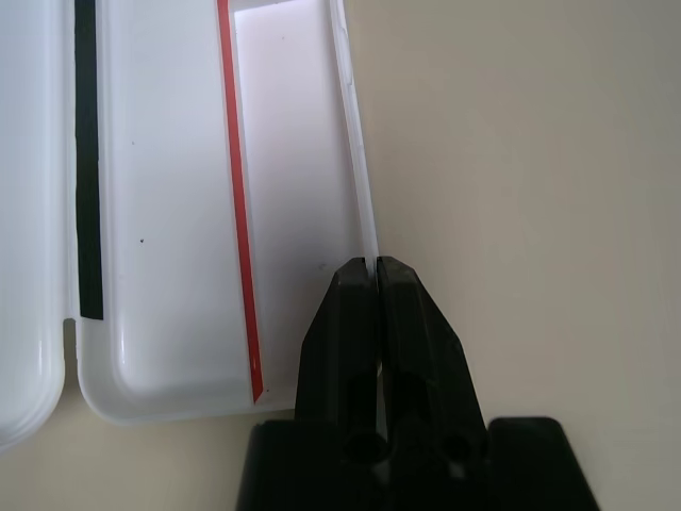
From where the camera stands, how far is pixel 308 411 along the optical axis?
6.9cm

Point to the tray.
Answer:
[160, 212]

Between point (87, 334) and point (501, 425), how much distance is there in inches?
4.37

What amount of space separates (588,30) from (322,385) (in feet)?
0.444

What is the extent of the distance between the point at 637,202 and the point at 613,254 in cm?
1.7

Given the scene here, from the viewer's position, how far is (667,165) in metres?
0.121

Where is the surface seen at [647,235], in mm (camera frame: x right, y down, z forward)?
(87, -6, 119)

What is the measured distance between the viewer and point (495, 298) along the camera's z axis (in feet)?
0.389

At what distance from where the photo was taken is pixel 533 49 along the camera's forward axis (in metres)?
0.129

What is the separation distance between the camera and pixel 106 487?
0.119 metres

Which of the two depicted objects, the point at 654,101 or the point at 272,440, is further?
the point at 654,101

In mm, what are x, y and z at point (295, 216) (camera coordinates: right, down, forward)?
(-14, -12, 125)

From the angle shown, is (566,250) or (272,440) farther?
(566,250)

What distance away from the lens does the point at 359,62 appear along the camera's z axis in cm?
13.2

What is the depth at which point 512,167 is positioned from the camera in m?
0.124

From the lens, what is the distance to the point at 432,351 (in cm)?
7.8

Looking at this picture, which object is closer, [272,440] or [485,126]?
[272,440]

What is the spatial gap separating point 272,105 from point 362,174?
36 millimetres
